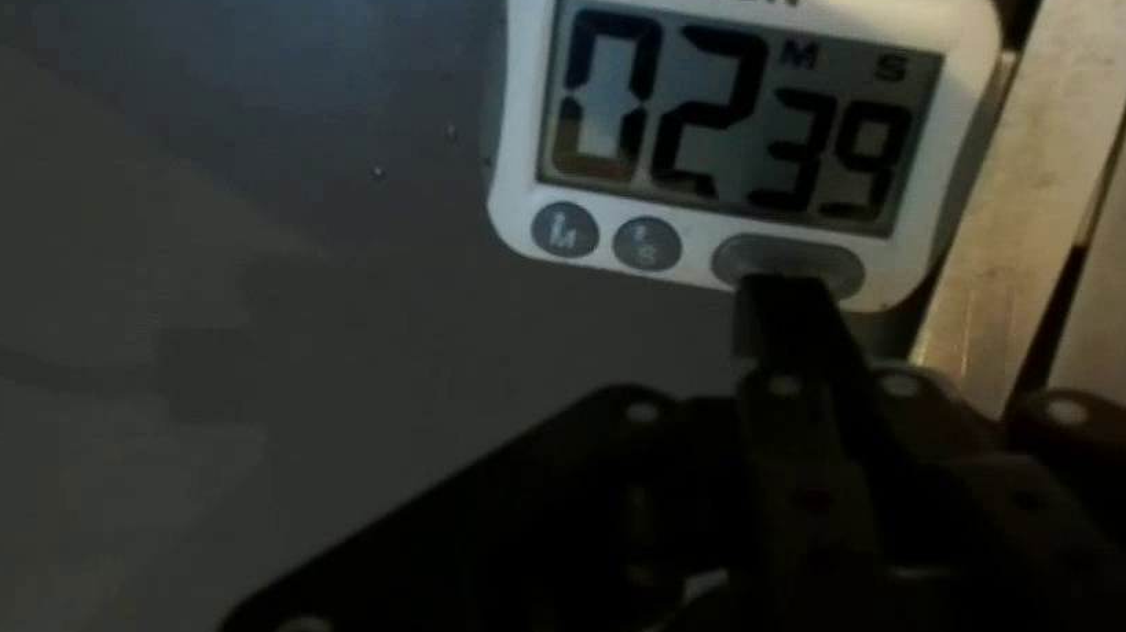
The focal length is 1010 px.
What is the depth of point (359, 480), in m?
0.247
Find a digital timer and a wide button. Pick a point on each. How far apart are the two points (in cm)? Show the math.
Digital timer: pixel (743, 85), depth ≈ 16.7 cm
Wide button: pixel (755, 253), depth ≈ 17.8 cm
Offset across the image ≈ 2.8 cm
Depth offset = 17.8 - 16.7 = 1.1 cm
Distance = sqrt(offset across the image^2 + depth offset^2) = sqrt(2.8^2 + 1.1^2) = 3.0 cm
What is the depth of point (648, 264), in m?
0.180
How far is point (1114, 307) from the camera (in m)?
0.192
